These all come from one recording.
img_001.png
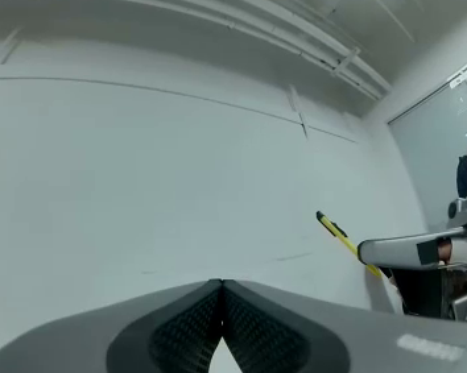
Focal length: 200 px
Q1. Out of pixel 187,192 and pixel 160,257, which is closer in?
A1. pixel 160,257

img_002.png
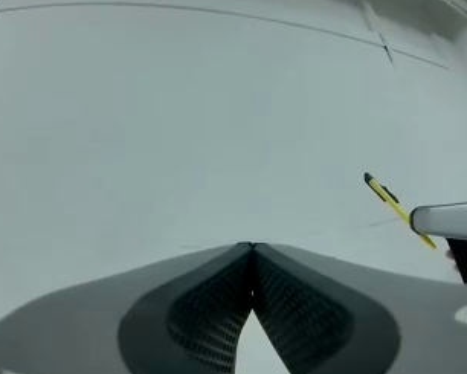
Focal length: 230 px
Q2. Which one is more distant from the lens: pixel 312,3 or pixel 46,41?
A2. pixel 312,3

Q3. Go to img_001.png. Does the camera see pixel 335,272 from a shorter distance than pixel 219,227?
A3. no

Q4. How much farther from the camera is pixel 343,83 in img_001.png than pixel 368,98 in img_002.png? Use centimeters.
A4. 155.4 cm

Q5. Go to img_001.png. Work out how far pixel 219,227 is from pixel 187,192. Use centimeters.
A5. 24.0 cm

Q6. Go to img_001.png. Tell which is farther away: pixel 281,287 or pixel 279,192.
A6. pixel 279,192

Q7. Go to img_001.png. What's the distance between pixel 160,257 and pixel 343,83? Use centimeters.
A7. 316.5 cm

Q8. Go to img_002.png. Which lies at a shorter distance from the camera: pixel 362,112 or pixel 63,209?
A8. pixel 63,209

